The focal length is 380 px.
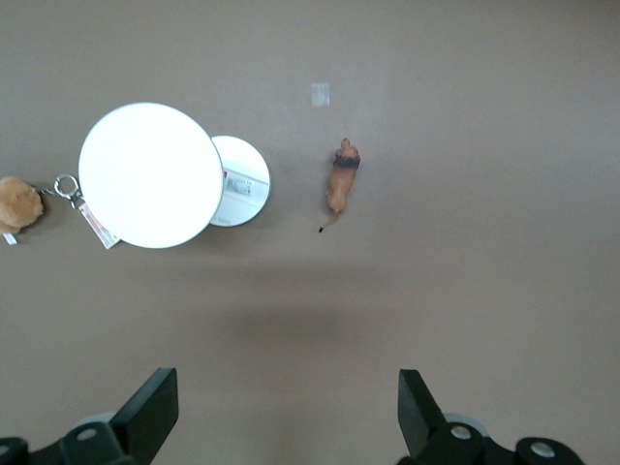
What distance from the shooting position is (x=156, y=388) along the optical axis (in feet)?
0.430

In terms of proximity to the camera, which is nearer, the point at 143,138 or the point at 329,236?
the point at 143,138

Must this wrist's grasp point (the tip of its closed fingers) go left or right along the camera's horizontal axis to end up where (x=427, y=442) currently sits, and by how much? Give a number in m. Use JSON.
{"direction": "right", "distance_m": 0.044}

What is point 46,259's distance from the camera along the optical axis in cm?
52.9

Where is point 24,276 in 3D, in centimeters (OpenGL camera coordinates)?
(-41.1, -5.7, -53.1)

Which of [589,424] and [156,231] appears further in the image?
[589,424]

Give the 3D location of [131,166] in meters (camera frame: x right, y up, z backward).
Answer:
(-0.147, 0.057, -0.301)

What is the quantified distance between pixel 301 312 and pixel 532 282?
355mm

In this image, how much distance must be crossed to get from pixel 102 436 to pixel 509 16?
24.99 inches

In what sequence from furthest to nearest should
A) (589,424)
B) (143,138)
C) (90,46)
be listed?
(589,424), (90,46), (143,138)

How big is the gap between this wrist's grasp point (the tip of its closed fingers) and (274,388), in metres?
0.447

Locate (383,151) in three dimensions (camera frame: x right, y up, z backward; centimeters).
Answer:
(9.9, 12.0, -53.1)

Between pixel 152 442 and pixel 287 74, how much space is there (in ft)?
1.575

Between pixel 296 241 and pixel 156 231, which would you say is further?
pixel 296 241

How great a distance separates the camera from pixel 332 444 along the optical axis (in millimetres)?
594

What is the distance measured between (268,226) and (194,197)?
234 mm

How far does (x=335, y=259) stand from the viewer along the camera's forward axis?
550mm

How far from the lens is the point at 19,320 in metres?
0.539

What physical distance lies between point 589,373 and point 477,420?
0.644 feet

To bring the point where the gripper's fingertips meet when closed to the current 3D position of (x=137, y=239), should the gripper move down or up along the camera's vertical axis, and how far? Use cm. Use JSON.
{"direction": "up", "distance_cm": 6.0}

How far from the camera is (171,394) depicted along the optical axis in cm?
14.6

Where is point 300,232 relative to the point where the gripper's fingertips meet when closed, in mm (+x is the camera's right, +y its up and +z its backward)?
(-7, 68, -377)

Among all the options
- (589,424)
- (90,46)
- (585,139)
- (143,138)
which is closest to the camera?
(143,138)

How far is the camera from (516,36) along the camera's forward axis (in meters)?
0.516

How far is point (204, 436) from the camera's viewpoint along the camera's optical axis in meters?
0.581

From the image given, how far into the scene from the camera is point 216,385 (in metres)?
0.569

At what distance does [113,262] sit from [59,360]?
0.174 metres
